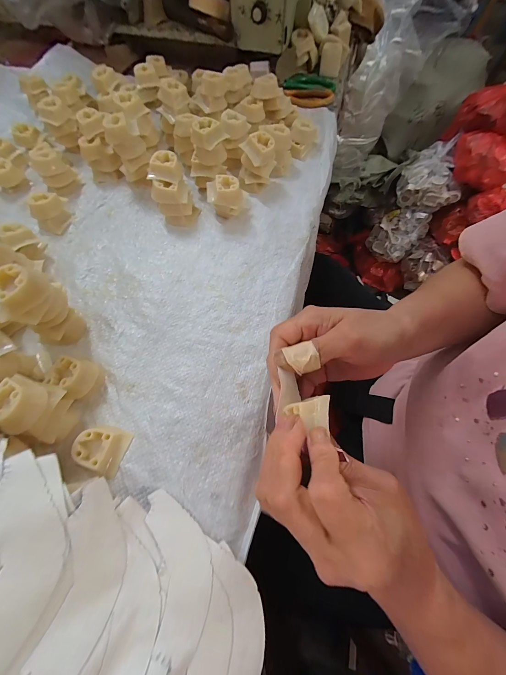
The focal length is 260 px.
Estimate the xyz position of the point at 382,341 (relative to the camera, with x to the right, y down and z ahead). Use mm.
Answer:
(91, 3, 184)

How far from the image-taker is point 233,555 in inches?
8.02

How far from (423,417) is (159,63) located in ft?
2.189

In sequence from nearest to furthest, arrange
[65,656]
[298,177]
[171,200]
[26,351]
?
[65,656], [26,351], [171,200], [298,177]

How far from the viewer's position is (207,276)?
0.326m

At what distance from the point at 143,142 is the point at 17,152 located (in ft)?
0.727

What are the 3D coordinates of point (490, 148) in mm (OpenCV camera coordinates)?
(757, -602, 834)

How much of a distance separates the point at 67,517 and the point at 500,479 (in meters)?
0.289

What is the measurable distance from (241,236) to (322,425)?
0.901 feet

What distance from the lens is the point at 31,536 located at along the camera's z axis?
15.8 cm

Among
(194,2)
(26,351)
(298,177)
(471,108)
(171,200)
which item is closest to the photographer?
(26,351)

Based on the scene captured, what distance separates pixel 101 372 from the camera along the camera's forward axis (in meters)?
0.271

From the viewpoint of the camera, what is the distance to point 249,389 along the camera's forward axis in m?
0.265

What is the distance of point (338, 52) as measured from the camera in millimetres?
528

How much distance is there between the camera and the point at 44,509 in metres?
0.162

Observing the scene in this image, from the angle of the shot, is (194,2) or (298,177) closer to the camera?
(298,177)

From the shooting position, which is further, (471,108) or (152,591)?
(471,108)

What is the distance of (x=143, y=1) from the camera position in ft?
1.699

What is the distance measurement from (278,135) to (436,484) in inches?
17.96

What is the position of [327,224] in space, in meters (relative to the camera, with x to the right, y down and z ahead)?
(0.348, -0.523, 1.216)

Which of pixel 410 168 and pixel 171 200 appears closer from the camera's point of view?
pixel 171 200

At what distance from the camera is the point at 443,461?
0.226 m

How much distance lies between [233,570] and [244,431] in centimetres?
10.1
